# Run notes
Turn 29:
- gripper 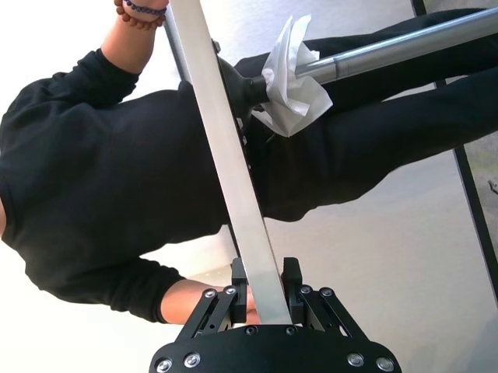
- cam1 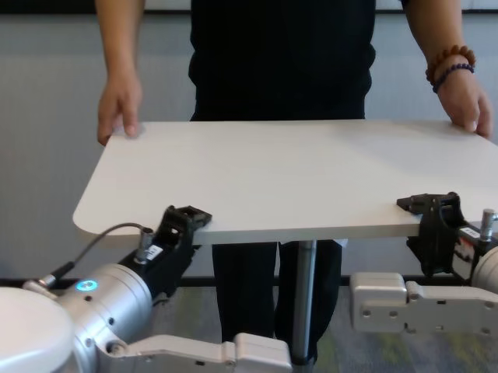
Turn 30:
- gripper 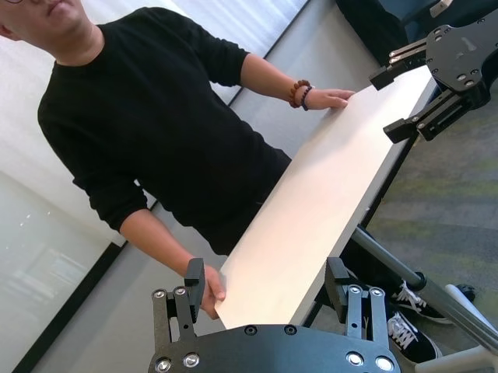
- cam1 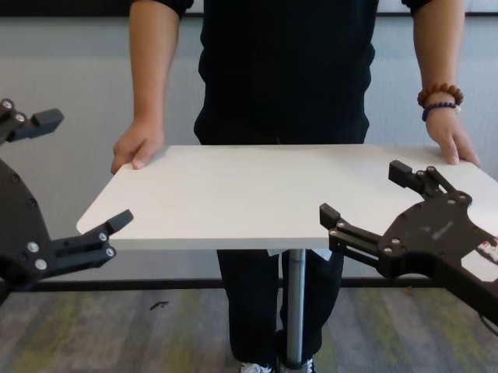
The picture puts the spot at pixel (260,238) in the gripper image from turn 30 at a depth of 2 feet.
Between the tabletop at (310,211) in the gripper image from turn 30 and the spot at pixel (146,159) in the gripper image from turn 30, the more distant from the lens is the spot at pixel (146,159) in the gripper image from turn 30.
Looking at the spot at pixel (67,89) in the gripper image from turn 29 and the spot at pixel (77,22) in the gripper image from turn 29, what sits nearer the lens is the spot at pixel (67,89) in the gripper image from turn 29.
